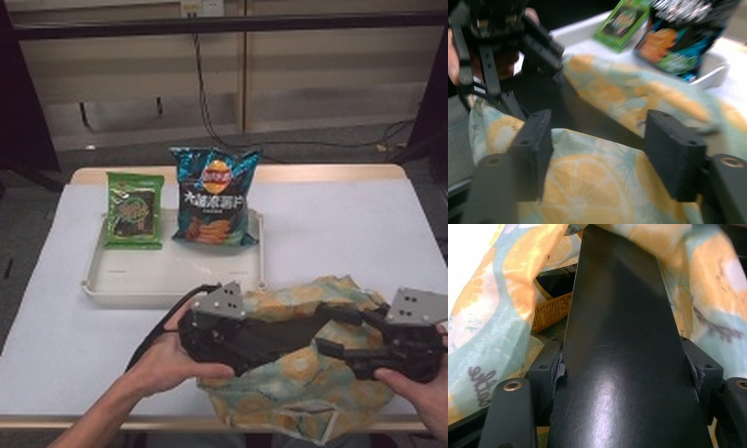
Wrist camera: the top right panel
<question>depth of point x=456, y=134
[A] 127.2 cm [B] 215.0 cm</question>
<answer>[A] 127.2 cm</answer>
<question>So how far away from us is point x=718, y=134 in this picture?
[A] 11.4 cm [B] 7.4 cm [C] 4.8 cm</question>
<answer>[A] 11.4 cm</answer>
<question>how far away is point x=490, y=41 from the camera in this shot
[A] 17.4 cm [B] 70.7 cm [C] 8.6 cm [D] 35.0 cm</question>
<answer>[A] 17.4 cm</answer>
